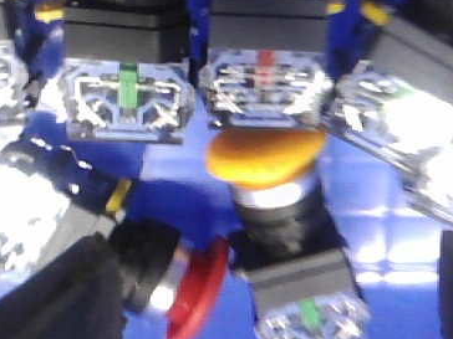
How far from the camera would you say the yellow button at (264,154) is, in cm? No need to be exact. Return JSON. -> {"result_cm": 17}
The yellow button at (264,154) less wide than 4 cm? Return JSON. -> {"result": true}
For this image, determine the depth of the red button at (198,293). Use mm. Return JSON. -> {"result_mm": 184}
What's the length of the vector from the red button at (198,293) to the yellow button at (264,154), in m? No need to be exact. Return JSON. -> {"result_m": 0.05}
